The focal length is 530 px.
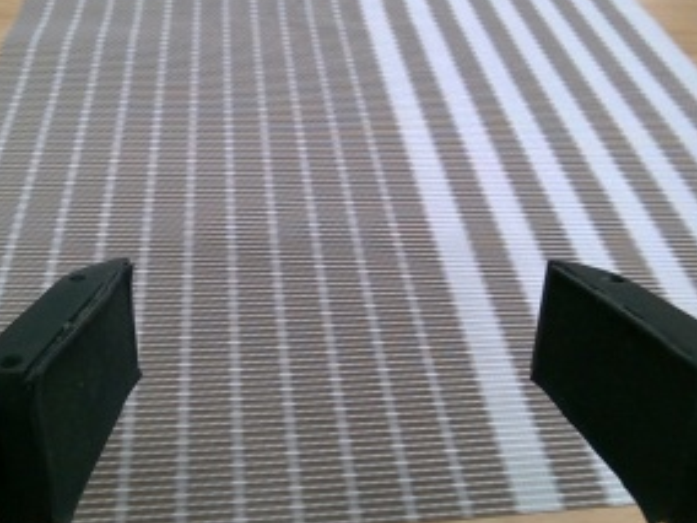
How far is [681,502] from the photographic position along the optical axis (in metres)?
0.072

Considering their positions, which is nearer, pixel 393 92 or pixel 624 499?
pixel 624 499

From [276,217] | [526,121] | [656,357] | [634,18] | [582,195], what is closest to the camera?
[656,357]

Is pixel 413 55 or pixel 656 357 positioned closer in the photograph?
pixel 656 357

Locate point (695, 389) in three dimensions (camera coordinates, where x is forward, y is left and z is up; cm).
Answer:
(6.9, -4.2, -1.5)

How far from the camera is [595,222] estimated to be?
189 millimetres

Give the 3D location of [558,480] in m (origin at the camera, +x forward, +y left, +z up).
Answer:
(0.134, -0.050, -0.053)

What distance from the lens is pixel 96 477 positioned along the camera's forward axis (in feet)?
0.375

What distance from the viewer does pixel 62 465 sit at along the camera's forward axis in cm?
6.6

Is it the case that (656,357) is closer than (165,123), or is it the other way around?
(656,357)

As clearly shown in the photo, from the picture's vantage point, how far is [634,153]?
0.215 meters

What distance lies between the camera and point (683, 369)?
7.1 centimetres

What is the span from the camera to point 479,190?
7.47 inches

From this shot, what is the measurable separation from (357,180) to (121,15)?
0.133m

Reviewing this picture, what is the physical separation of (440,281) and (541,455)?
5.4 centimetres

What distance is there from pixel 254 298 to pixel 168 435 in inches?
1.72

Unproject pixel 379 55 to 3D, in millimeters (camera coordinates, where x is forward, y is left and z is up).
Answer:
(230, -12, 88)

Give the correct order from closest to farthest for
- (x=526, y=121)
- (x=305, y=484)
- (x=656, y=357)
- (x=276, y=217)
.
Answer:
(x=656, y=357) < (x=305, y=484) < (x=276, y=217) < (x=526, y=121)

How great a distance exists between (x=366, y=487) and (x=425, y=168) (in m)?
0.111

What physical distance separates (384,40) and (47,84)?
0.460 feet

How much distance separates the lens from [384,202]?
0.589ft

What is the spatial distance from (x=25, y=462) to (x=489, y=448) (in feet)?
0.352

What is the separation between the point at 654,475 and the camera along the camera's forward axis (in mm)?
76
